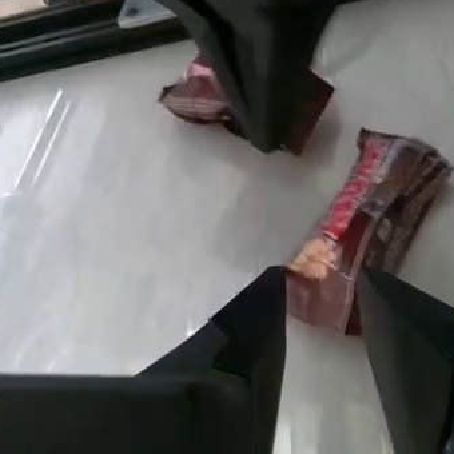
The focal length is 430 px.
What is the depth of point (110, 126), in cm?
26.9
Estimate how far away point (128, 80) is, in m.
0.292
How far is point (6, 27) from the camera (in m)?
0.345
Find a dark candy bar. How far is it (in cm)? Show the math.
Pixel: (367, 220)
Edges: (311, 323), (413, 138)
Size in pixels = √((413 − 311)² + (323 − 138)²) = 211 px
True size ≈ 8.2 cm
Distance from the camera = focal length × true size ÷ size in pixels = 430 × 8.2 ÷ 211 = 16.7 cm
